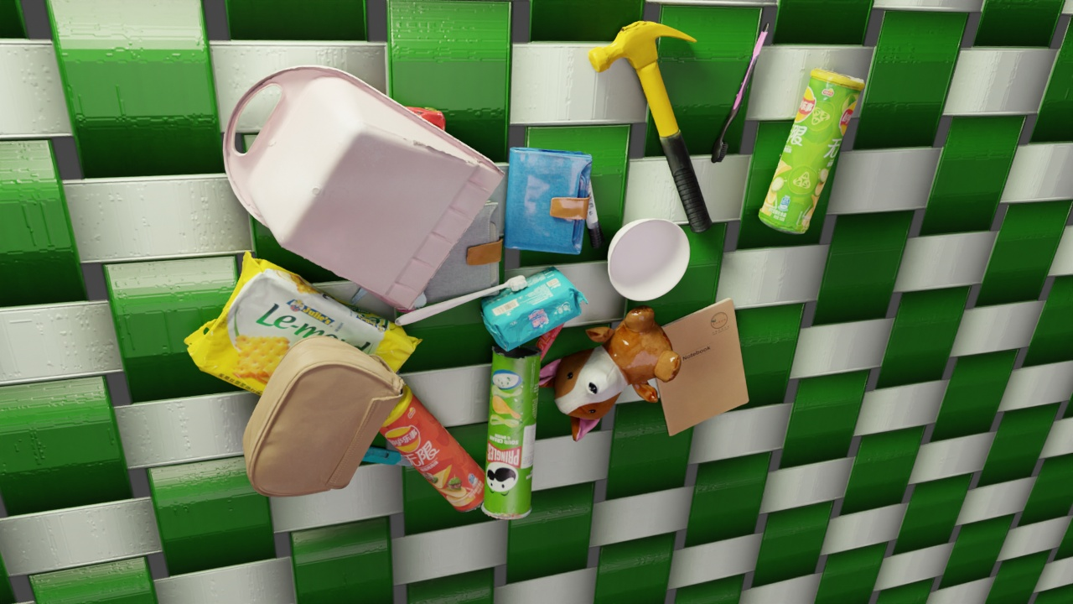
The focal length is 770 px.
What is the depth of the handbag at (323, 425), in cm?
92.0
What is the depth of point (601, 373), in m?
1.03
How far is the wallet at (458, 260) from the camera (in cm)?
98.7
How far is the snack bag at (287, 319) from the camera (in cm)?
95.7
